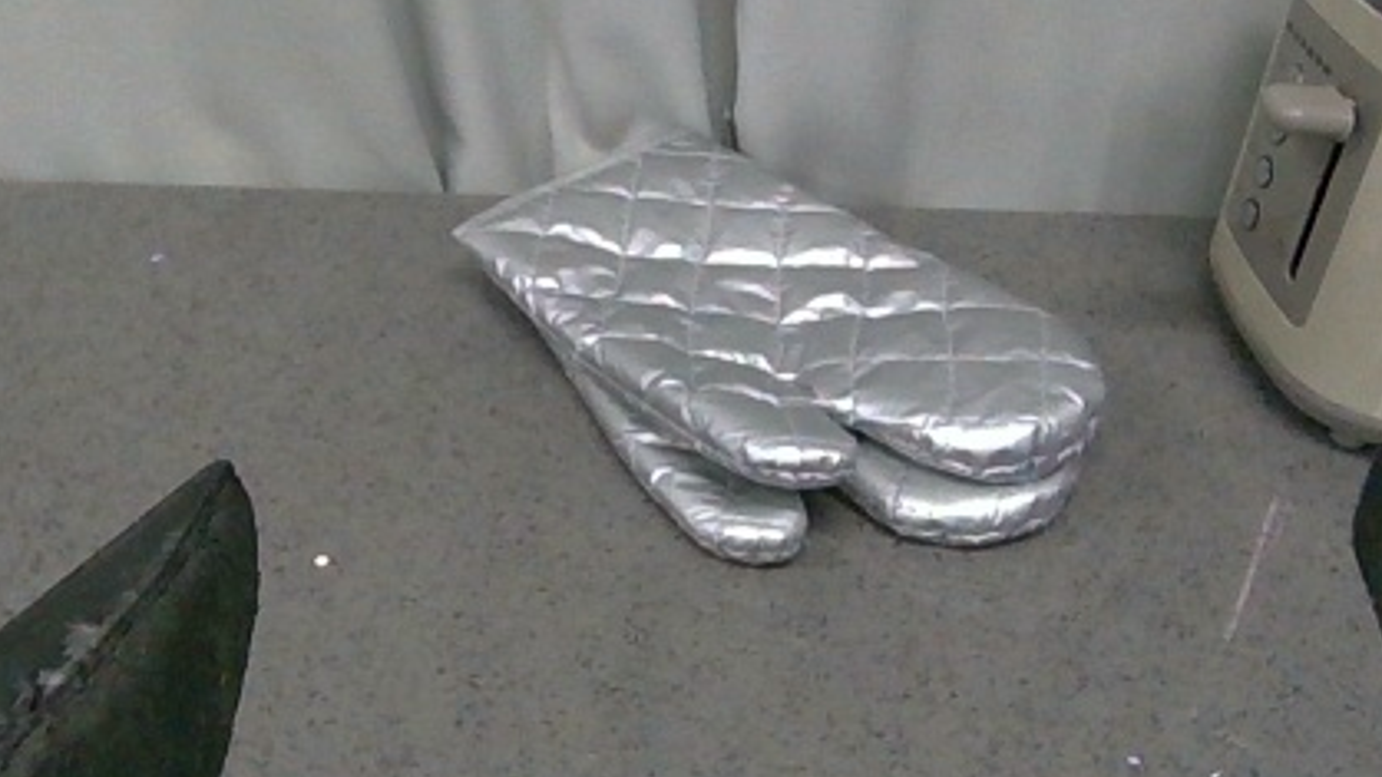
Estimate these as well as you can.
Query: Tell me how long the silver quilted mitt seen at (738, 328) is, end to end. Measure in inches. Round it. Don't use digits.
Result: Eleven inches
Query: Distance of the silver quilted mitt seen at (738, 328) from the lens in inches? Round it. Don't use digits.
Result: Twenty-two inches
